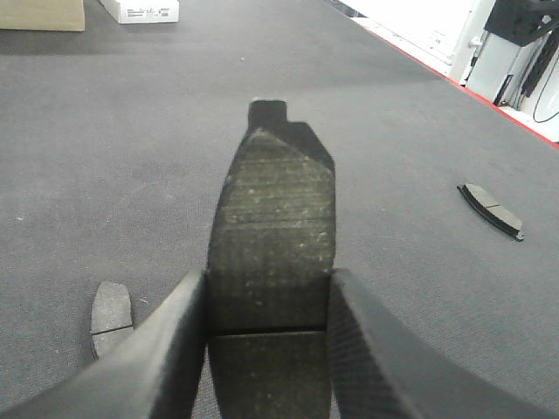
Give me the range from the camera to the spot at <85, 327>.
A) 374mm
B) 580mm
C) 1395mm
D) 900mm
A
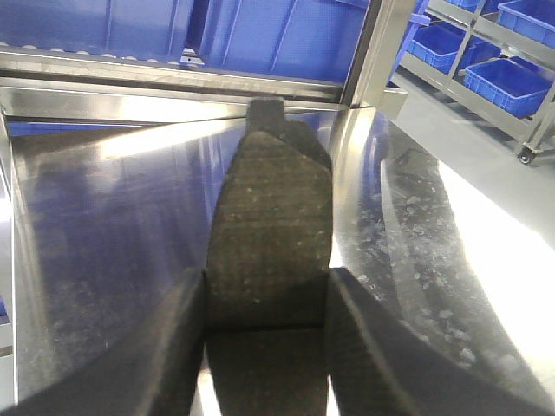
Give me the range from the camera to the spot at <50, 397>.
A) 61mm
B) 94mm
A
